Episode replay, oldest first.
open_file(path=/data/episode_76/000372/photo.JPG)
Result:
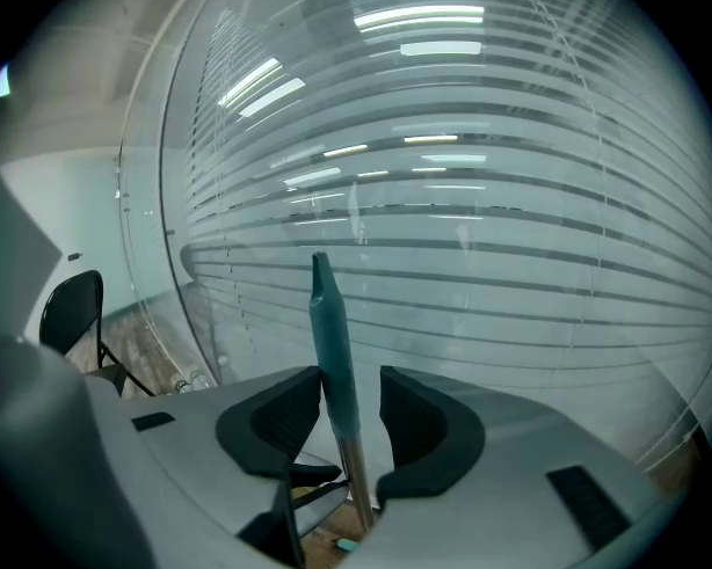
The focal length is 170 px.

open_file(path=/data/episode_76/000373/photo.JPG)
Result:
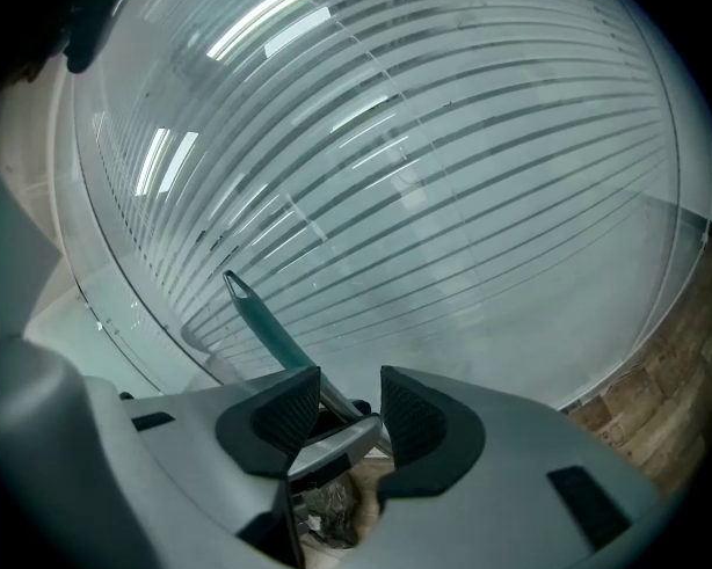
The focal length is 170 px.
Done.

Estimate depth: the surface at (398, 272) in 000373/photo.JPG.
~0.17 meters

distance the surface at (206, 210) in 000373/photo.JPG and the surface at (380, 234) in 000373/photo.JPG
~0.20 meters

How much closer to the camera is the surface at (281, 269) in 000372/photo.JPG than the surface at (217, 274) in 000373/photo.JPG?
0.03 meters

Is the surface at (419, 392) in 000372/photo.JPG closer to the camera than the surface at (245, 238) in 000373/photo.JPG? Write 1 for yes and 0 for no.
1

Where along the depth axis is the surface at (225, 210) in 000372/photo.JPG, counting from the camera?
~0.18 meters

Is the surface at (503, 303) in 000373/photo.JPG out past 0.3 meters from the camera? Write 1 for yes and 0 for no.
0

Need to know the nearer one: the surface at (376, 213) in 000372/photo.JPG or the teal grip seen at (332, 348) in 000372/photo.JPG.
the teal grip seen at (332, 348) in 000372/photo.JPG

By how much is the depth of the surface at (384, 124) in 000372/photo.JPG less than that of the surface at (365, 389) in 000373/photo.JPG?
0.20 meters

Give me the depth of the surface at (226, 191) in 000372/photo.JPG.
~0.17 meters

